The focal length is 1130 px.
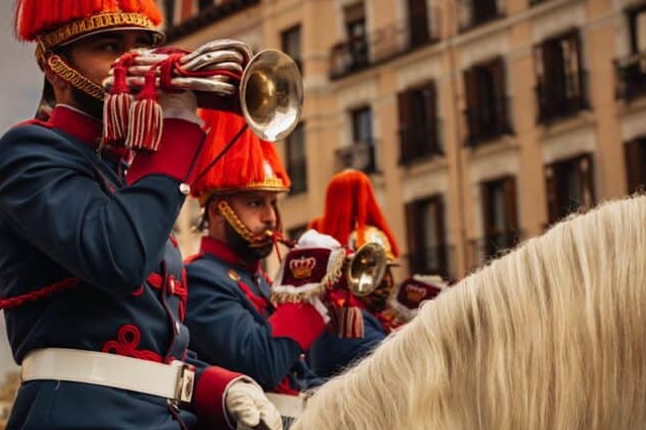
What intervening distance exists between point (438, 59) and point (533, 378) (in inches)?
918

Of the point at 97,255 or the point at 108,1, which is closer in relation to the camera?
the point at 97,255

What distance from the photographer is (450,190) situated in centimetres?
2452

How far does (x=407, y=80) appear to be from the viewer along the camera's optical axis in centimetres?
2589

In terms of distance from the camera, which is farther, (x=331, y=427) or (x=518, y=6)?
(x=518, y=6)

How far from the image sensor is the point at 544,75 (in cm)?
2307

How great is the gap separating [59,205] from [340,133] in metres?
25.0

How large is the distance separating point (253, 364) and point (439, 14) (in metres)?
22.2

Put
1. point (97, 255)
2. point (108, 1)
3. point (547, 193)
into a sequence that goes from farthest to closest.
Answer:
point (547, 193) → point (108, 1) → point (97, 255)

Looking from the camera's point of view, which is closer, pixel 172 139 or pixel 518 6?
pixel 172 139

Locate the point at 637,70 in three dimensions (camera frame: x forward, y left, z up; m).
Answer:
(21.30, -5.92, 2.72)

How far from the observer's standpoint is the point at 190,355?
345 cm

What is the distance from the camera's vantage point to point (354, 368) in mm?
2602

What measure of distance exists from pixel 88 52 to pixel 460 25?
897 inches

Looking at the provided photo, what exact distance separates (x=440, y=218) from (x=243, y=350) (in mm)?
21232

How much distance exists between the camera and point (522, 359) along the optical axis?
7.70 feet

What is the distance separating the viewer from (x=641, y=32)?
21589mm

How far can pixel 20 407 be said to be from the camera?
7.76 ft

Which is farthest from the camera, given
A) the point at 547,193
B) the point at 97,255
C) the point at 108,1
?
the point at 547,193

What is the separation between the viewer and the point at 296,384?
4.82m

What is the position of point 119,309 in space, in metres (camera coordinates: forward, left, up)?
(2.43, 0.44, -0.20)

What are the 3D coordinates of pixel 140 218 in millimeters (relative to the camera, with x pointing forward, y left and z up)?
(2279, 369, -6)

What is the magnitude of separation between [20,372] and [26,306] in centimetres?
15
